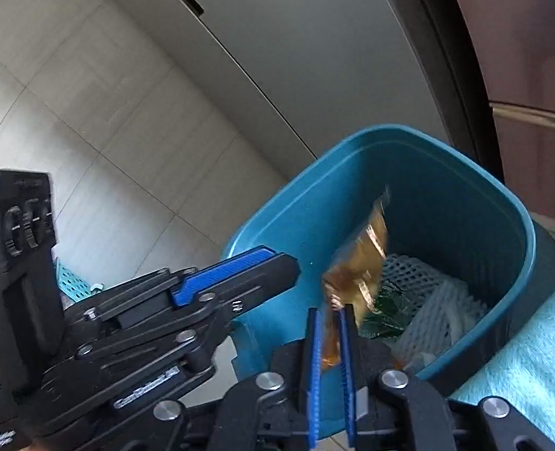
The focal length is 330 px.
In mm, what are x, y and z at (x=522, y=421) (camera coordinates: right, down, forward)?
(54, 45, 48)

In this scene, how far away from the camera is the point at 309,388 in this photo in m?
0.08

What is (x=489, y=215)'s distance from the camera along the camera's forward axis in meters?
0.19

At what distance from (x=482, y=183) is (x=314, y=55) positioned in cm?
54.1

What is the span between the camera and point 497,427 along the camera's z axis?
49 mm

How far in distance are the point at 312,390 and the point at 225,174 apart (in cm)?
132.4

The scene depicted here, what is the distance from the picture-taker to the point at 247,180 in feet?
4.66

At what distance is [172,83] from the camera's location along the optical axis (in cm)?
111.3

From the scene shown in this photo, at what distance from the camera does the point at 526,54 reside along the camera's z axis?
1.163 feet

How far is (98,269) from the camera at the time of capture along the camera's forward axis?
1133mm

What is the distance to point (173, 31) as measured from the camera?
2.851 feet

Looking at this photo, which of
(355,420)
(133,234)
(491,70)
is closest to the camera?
(355,420)

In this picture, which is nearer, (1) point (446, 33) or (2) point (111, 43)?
(1) point (446, 33)

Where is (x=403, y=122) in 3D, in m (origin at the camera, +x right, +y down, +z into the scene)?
(0.258, -0.219, 0.626)

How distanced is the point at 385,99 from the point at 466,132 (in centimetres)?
18.8

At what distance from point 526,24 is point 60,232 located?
1.39 metres

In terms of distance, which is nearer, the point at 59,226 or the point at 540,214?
the point at 540,214

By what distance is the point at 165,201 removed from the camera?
123.9 cm

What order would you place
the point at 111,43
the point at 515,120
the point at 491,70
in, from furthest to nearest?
the point at 111,43 → the point at 515,120 → the point at 491,70

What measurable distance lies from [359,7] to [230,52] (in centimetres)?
47.8

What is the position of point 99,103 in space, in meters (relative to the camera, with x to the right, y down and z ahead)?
(-0.646, -0.430, 0.987)

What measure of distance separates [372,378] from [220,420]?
0.04 metres

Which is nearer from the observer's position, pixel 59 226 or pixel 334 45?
pixel 334 45
